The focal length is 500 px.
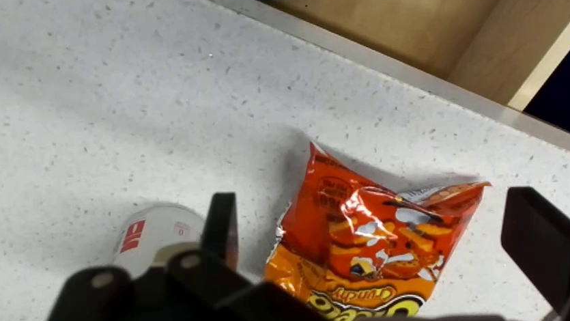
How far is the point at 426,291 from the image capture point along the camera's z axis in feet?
0.881

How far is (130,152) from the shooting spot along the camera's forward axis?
269 millimetres

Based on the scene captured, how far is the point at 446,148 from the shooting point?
0.896ft

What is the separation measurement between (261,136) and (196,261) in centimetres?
16.0

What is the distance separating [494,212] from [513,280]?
0.062 metres

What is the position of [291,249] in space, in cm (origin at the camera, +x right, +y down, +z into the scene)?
(0.3, 4.9, 27.7)

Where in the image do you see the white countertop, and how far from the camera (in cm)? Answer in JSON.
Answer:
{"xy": [7, 118], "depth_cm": 25.6}

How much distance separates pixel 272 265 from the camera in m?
0.274

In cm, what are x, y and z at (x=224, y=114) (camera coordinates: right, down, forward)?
(-3.1, -2.4, 25.8)

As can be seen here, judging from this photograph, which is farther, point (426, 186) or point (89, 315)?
point (426, 186)

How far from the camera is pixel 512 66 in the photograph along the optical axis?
340 mm

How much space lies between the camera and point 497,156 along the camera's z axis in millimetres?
277

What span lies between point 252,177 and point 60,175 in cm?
10.7

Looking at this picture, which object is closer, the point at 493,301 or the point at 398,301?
the point at 398,301

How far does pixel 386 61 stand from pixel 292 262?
0.122 m

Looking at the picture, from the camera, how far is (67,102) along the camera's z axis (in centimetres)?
25.2

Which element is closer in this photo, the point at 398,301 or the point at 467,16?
the point at 398,301

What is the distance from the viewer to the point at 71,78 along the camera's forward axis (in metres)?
0.245
